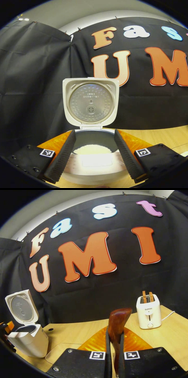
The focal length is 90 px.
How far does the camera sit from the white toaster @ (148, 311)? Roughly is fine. About 14 in.
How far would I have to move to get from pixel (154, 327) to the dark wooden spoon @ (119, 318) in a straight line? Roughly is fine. About 17 in.
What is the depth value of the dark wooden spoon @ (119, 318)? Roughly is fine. About 4 in.
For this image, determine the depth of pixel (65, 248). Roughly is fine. About 22 in.
